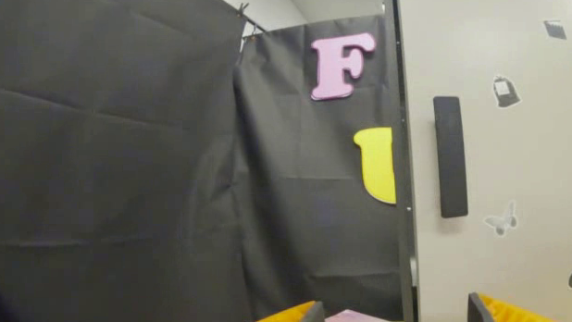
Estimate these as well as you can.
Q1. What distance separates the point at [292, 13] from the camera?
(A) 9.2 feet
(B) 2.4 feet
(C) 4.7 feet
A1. (A) 9.2 feet

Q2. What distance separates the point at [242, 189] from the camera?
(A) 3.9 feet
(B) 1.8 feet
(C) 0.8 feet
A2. (A) 3.9 feet

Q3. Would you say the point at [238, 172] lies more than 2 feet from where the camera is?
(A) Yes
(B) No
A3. (A) Yes

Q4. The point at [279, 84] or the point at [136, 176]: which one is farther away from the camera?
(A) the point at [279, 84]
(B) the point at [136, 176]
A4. (A) the point at [279, 84]

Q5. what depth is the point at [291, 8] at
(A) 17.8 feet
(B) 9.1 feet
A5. (B) 9.1 feet

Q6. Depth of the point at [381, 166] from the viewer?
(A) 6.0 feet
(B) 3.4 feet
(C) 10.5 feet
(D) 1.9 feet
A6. (B) 3.4 feet

